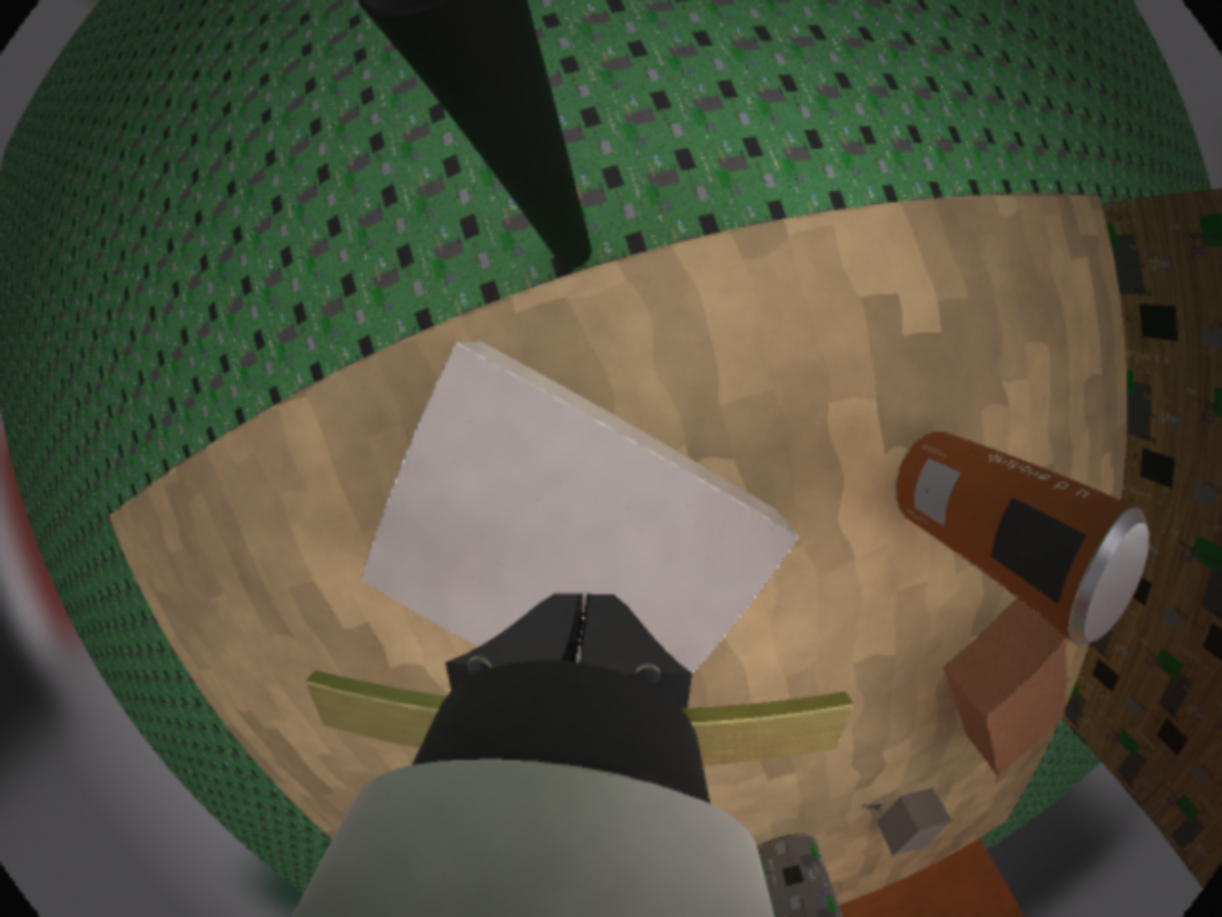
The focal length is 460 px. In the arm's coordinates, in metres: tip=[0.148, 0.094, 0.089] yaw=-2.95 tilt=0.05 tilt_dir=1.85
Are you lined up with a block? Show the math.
Block: pixel (913, 822)
Going straight down, the gripper lands at: (589, 563)
Error right in the picture: about 0.290 m
Error up in the picture: about -0.298 m
Picture right, in the arm's axes = (cos(yaw), sin(yaw)) = (cos(-2.95), sin(-2.95)) = (-0.982, -0.190)
Picture up, in the arm's axes = (-sin(yaw), cos(yaw)) = (0.190, -0.982)
Move = error right * picture right + error up * picture up = 0.290 * (-0.982, -0.190) + (-0.298) * (0.190, -0.982) = (-0.341, 0.238) m
New position = tip + move = (0.148, 0.094) + (-0.341, 0.238) = (-0.193, 0.332) m
Distance to move = sqrt((-0.341)^2 + 0.238^2) = 0.416 m
Lined up (within 0.02 m)? 0.416 >= 0.02, so no
